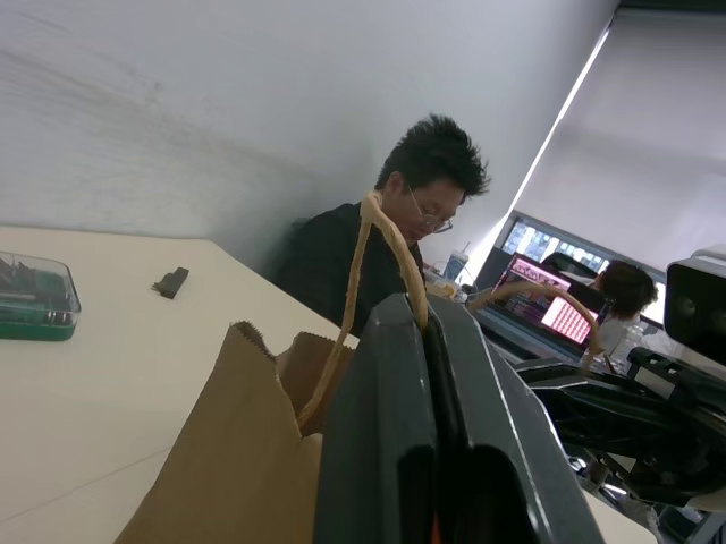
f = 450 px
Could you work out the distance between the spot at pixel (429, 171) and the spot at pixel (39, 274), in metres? ~0.700 m
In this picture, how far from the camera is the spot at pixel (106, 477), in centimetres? Depth: 29.6 cm.
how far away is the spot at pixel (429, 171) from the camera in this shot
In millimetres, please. 926 mm, roughly.
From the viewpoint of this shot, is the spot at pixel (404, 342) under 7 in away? Yes
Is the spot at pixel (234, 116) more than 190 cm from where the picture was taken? No
